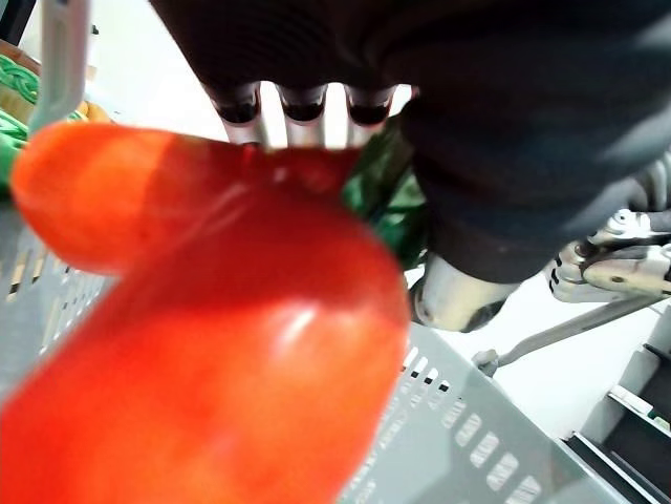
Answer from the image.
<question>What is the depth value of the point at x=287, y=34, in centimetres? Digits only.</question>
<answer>6.3</answer>
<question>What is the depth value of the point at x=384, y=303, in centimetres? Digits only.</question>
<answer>9.1</answer>
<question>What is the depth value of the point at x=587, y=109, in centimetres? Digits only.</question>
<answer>5.1</answer>
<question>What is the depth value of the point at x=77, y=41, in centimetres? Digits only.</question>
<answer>12.9</answer>
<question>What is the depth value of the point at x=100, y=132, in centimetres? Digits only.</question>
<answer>10.4</answer>
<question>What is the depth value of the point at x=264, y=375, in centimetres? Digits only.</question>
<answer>7.6</answer>
